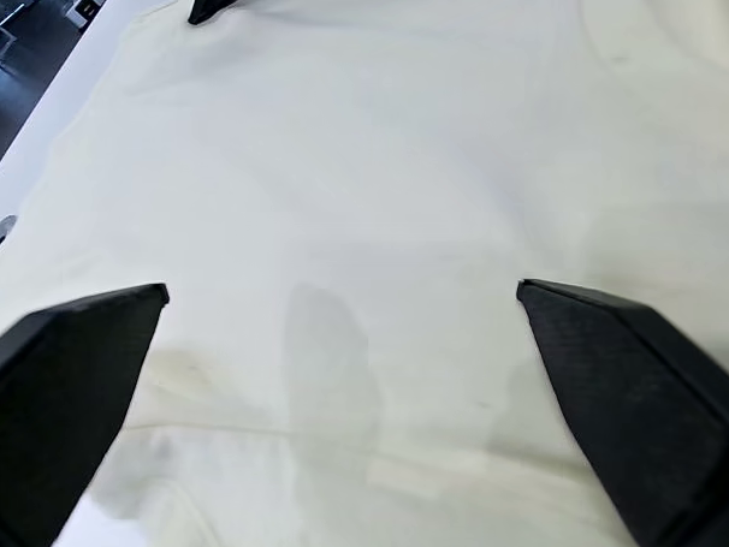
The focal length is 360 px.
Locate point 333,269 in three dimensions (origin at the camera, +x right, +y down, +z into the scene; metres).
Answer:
(-0.013, -0.001, 0.150)

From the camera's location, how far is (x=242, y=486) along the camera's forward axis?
0.130 m

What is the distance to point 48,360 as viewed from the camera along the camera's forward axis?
0.061 m

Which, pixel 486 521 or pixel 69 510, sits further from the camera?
pixel 486 521

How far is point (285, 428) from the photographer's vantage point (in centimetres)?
13.2

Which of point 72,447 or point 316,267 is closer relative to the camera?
point 72,447

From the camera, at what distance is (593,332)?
0.223 feet

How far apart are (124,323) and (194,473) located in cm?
8.8

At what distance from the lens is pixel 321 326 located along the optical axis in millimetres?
142

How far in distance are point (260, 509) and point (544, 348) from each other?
0.108 m

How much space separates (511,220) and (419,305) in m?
0.043

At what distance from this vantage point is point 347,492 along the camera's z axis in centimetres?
11.4

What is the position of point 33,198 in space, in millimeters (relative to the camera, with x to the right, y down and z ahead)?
(-284, -64, 316)

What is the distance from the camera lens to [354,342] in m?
0.133

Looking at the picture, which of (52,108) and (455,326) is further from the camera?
(52,108)

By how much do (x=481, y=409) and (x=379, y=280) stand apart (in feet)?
0.190

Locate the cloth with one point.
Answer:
[384, 161]

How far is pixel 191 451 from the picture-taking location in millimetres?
144
